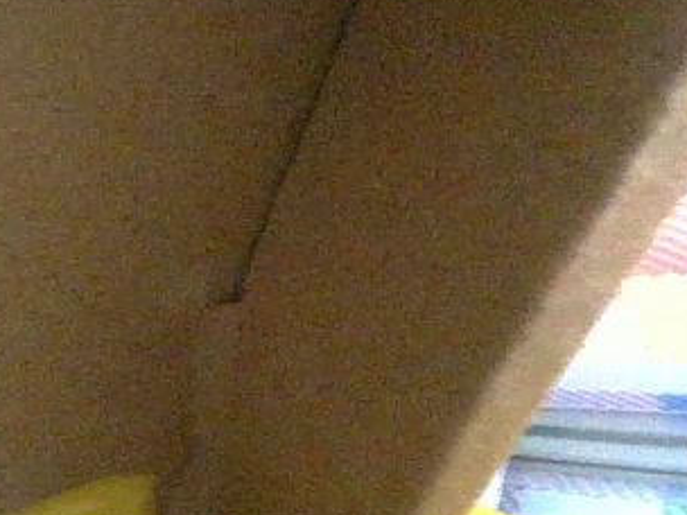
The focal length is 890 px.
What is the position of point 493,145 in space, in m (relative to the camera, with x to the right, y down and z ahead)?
(0.011, -0.009, 0.069)

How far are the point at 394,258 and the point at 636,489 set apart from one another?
1.847 ft

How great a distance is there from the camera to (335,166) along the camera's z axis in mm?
93

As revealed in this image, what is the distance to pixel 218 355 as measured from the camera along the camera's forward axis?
4.32 inches

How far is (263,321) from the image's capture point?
103 mm

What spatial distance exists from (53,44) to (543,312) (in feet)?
0.186

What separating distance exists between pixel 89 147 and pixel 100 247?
1.3 cm

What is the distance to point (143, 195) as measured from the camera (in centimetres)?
9.9

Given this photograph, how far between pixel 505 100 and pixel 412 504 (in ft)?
0.104

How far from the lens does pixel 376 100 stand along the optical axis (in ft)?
0.287

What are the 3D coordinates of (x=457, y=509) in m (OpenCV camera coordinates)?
(0.009, 0.019, 0.071)

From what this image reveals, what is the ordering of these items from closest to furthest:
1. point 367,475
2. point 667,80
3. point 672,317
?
point 667,80
point 367,475
point 672,317

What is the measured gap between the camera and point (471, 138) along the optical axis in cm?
7.2

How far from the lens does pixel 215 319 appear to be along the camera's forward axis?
10.8cm

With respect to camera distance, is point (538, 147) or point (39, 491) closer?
point (538, 147)

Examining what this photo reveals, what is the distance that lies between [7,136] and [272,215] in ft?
0.104

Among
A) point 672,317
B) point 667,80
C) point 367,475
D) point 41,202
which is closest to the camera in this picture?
point 667,80

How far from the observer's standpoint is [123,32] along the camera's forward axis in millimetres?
90

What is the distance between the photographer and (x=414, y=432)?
0.072m

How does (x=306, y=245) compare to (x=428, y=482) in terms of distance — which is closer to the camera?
(x=428, y=482)

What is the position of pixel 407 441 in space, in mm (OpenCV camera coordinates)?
(5, 14, 73)
